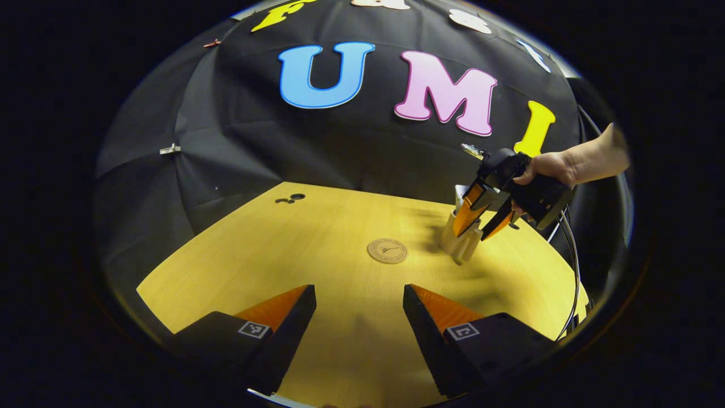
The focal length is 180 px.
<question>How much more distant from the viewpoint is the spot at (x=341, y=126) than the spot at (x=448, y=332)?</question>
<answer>0.480 metres</answer>
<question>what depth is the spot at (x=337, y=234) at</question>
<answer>0.423 metres</answer>
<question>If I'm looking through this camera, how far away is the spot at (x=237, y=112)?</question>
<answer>0.488 metres</answer>
